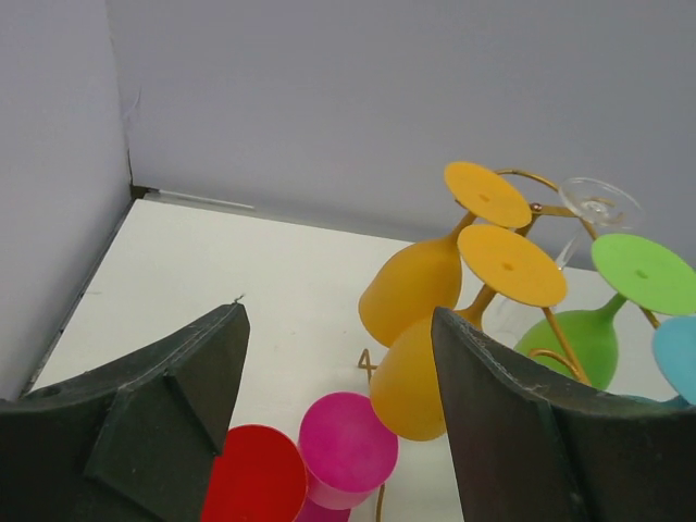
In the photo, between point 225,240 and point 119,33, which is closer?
point 119,33

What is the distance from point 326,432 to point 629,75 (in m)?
0.661

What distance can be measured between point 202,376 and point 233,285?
0.555 metres

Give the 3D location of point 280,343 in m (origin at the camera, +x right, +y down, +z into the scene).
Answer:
(-0.100, 0.107, 0.588)

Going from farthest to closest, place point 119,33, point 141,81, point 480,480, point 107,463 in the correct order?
point 141,81, point 119,33, point 480,480, point 107,463

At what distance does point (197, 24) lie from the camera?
22.46 inches

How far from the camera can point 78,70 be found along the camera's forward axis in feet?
1.693

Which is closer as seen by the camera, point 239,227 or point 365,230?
point 239,227

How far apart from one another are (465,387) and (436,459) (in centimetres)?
47.5

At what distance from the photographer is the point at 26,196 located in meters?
0.452

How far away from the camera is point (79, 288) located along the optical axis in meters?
0.602

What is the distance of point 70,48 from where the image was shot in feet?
1.607

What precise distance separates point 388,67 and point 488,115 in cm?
17.9

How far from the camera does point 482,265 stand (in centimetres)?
26.0

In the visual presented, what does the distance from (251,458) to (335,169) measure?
519 millimetres

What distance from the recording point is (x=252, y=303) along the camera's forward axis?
0.624 m

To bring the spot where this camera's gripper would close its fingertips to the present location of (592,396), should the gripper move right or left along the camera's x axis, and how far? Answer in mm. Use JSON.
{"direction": "right", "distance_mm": 45}

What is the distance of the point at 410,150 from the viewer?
0.714m

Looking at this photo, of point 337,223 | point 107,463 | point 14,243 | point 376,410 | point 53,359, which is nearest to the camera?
point 107,463

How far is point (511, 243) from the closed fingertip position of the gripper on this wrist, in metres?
0.181

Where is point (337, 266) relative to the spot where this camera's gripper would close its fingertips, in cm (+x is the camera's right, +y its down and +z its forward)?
(-2.1, -1.3, 57.0)

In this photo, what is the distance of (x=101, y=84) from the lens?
579mm

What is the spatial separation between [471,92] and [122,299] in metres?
0.588

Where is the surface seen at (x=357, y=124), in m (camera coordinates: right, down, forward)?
(0.007, -0.225, 0.680)

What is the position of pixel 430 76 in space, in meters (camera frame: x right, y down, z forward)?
(0.114, -0.279, 0.626)

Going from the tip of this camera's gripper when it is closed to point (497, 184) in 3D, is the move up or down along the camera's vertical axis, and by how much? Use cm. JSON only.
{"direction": "up", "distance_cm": 8.1}

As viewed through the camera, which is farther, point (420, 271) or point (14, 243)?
point (14, 243)
